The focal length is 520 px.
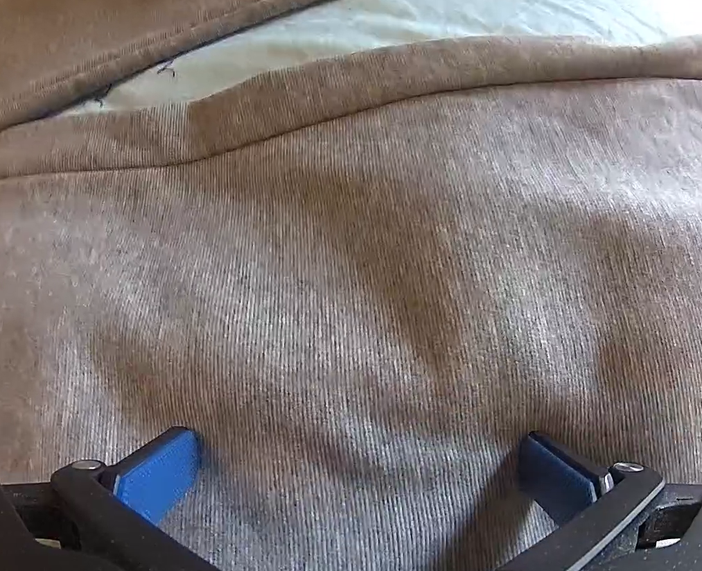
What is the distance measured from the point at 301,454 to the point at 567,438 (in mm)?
75

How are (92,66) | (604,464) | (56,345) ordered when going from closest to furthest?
(604,464) → (56,345) → (92,66)

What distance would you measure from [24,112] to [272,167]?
143mm

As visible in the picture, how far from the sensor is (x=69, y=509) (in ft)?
0.240

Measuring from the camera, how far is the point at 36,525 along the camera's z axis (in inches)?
3.00

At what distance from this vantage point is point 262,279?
6.76 inches

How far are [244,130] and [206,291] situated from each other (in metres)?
0.078

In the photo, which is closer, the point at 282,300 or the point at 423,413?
the point at 423,413

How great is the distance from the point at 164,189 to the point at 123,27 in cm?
12.6

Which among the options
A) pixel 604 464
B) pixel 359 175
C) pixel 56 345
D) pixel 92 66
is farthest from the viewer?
pixel 92 66

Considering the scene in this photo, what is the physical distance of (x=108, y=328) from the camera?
160 mm

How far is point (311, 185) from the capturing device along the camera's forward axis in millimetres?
189

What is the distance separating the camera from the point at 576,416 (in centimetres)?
13.3

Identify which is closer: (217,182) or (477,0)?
(217,182)

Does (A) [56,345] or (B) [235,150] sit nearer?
(A) [56,345]

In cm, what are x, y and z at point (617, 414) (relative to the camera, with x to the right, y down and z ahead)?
(7.7, 3.6, 13.1)

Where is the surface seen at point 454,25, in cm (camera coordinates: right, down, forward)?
(5.1, -13.1, 23.1)

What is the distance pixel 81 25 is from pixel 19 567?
0.310m

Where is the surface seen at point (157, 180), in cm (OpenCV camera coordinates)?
(-8.2, -4.6, 20.6)

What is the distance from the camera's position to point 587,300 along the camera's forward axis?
14.9 centimetres

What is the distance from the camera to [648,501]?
2.83 inches

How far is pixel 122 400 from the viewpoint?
0.491ft

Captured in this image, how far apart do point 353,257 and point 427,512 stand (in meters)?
0.084
